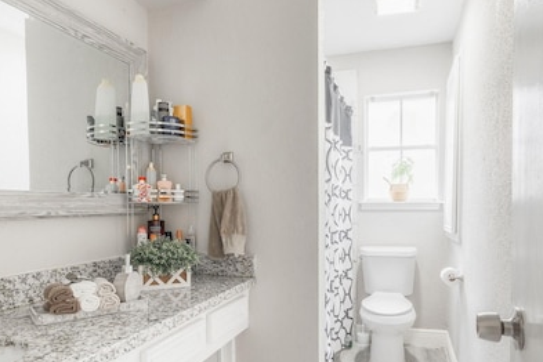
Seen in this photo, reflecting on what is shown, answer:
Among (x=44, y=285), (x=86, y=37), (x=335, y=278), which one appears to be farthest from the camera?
(x=335, y=278)

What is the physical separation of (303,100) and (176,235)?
91cm

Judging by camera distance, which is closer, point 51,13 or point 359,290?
point 51,13

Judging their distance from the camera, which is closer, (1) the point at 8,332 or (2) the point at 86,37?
(1) the point at 8,332

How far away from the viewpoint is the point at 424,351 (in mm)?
2849

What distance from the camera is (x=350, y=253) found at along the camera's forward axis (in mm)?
2849

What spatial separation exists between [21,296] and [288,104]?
131cm

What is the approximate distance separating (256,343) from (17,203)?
1160mm

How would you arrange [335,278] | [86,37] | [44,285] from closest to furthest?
[44,285]
[86,37]
[335,278]

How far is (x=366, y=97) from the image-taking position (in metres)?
3.32

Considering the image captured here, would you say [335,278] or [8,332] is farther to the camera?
[335,278]

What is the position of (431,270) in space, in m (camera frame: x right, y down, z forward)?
(1.32, 0.74, 2.99)

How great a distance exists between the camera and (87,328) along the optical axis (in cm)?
107

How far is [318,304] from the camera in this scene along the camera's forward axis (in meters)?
1.70

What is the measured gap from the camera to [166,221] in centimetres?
200

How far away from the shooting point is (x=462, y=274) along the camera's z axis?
2173mm

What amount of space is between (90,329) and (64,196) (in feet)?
2.13

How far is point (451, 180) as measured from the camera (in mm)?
2566

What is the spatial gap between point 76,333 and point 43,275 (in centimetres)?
49

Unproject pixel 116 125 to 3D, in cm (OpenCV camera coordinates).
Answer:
(-71, -25, 180)

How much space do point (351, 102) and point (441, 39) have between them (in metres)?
0.83

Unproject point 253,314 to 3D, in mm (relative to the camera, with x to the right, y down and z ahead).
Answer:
(-87, 657, 1784)

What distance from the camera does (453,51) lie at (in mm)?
2980
